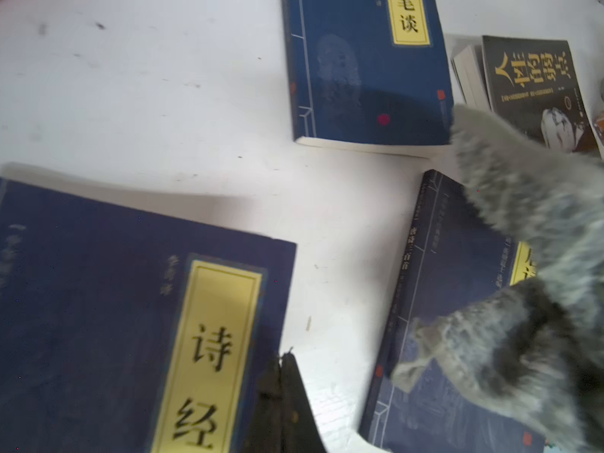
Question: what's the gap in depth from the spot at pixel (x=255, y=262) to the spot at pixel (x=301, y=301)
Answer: 3.7 cm

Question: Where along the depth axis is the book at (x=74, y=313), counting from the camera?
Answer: 9.3 cm

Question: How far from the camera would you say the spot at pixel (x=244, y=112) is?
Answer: 15.3 cm

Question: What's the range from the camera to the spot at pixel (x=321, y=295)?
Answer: 16.1 cm

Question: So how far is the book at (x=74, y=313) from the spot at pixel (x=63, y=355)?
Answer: 1.5 cm

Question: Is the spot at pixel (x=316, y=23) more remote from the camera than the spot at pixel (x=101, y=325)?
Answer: yep

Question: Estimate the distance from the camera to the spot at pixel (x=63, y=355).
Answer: 9.0 cm

